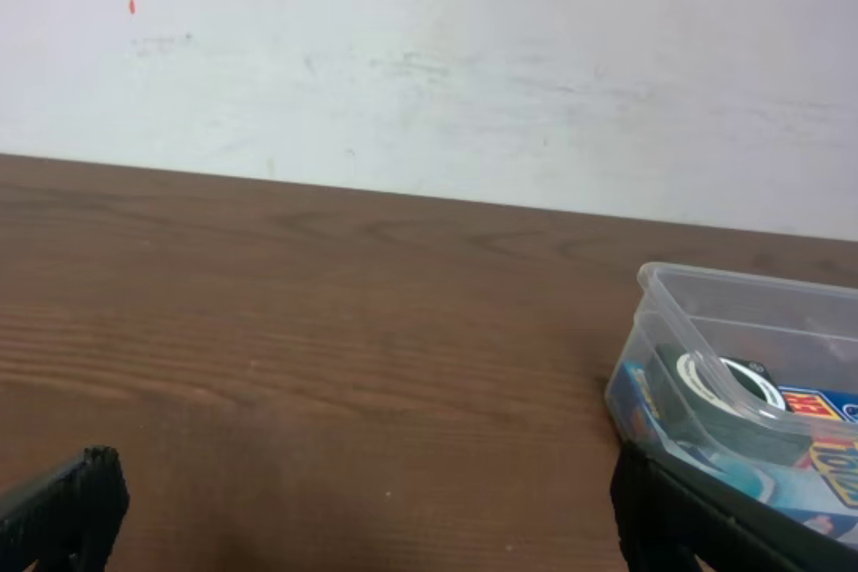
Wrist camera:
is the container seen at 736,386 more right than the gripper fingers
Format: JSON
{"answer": true}

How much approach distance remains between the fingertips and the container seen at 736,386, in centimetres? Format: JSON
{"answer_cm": 12.4}

